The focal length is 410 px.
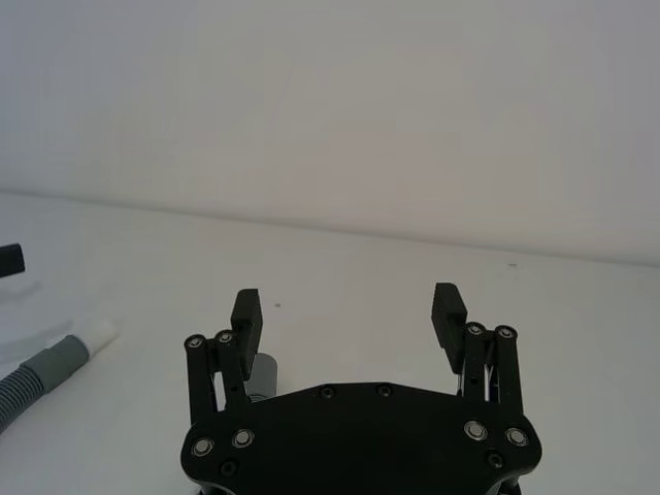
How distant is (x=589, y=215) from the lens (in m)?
0.445

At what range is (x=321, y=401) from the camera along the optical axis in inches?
4.54

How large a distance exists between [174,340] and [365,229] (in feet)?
0.843

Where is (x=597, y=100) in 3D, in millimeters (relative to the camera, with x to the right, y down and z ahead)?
(253, -140, 382)

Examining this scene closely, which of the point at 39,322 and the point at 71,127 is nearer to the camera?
the point at 39,322

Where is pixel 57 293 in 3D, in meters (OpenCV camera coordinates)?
(-0.264, 0.044, 0.385)

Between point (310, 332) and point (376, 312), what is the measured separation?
6.7 centimetres

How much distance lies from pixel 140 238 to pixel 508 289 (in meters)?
0.412

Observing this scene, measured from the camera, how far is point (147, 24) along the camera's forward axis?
0.412 metres

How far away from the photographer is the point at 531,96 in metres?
0.389

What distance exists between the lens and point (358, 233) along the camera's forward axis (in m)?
0.505

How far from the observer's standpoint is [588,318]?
1.264 feet

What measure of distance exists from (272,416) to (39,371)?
0.837 ft

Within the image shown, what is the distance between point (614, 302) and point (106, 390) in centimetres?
46.9

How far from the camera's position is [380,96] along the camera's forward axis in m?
0.412

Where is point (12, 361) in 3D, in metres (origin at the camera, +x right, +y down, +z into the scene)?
(-0.252, 0.090, 0.317)

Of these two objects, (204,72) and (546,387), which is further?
(204,72)

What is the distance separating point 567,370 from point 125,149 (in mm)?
527

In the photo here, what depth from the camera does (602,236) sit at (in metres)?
0.456

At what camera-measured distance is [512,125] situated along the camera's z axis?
0.407 m

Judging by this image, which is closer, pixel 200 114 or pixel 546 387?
pixel 546 387
